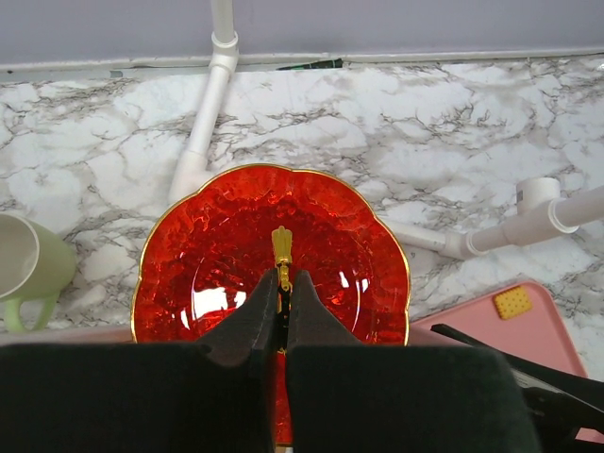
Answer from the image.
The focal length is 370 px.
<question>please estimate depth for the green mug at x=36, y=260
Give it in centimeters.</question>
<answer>33.3 cm</answer>
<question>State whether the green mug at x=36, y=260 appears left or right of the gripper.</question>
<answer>left</answer>
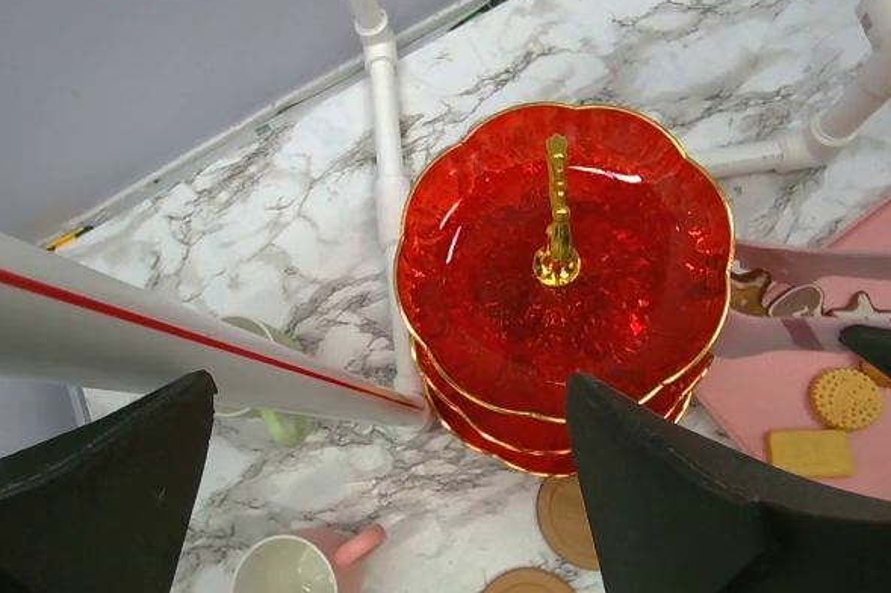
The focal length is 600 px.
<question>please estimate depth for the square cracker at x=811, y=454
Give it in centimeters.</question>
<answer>45.0 cm</answer>
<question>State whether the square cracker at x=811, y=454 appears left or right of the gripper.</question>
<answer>right</answer>
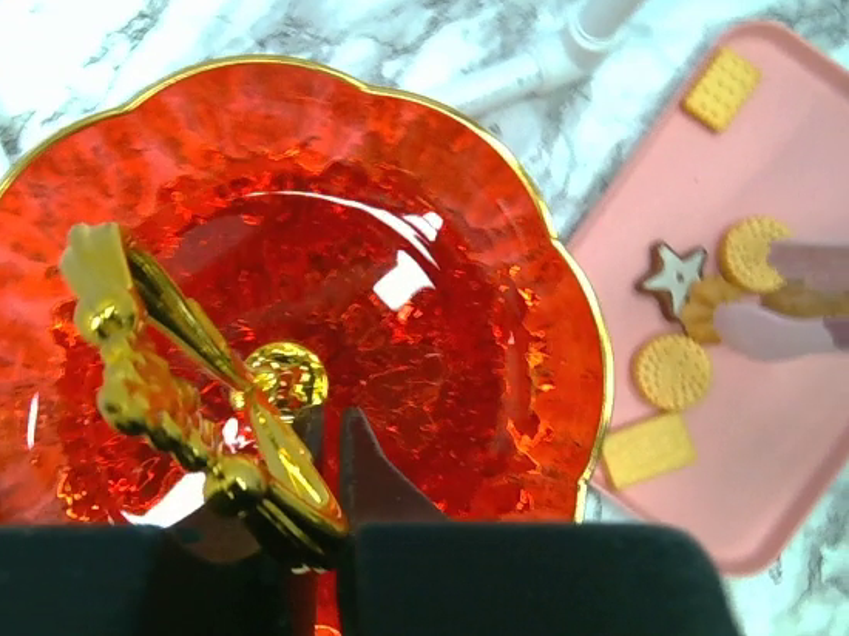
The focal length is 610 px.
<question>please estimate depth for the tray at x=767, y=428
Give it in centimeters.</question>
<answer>38.4 cm</answer>
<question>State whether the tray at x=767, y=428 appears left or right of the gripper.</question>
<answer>right</answer>
